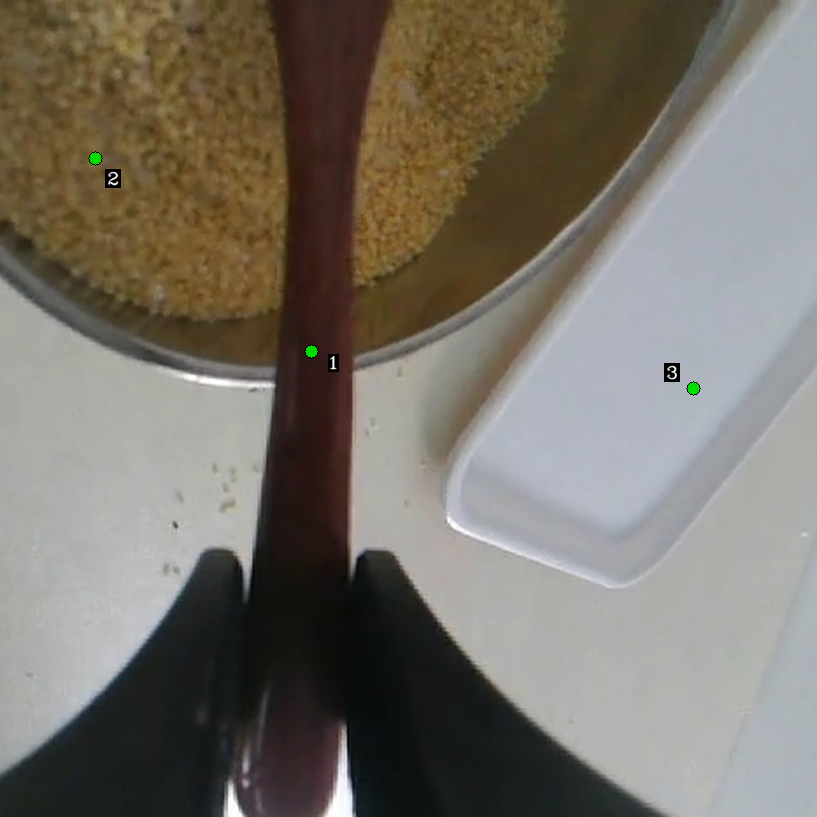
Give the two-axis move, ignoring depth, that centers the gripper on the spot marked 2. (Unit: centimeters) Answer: Left: 2.5 centimetres, up: 6.0 centimetres
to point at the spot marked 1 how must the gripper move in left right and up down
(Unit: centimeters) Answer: Right: 0.2 centimetres, up: 3.9 centimetres
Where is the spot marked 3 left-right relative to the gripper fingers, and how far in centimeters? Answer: Right: 16.1 centimetres
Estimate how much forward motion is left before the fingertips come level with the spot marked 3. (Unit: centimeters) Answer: Roughly 22.4 centimetres
